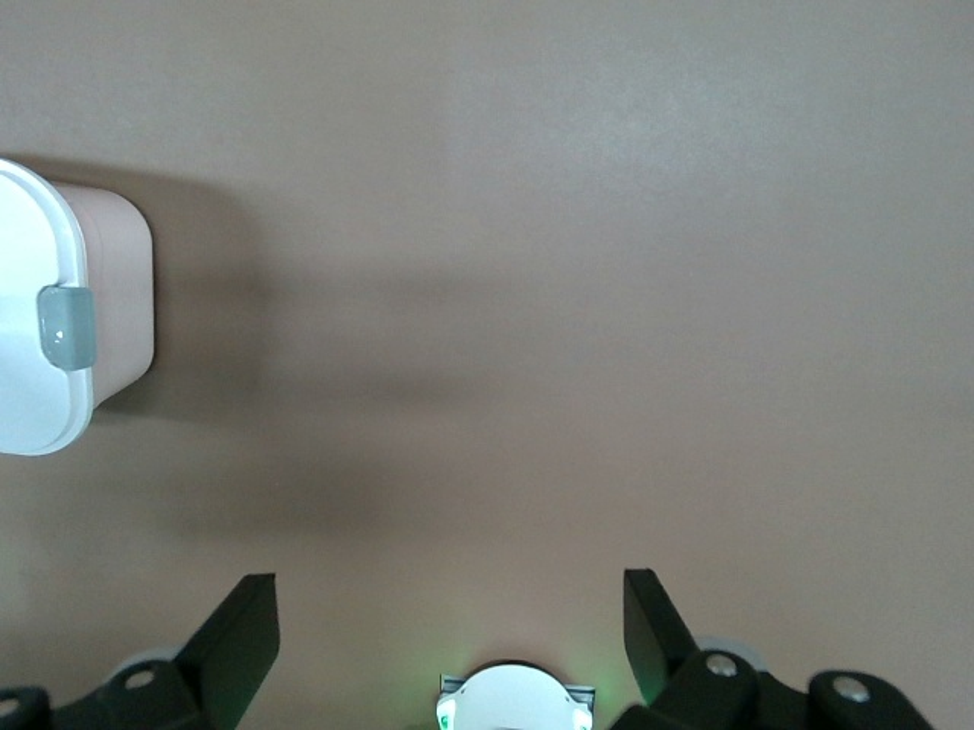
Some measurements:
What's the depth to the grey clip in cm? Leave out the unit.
44.0
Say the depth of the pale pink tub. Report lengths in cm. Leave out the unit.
49.6
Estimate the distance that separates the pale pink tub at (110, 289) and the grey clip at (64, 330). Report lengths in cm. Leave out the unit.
6.8
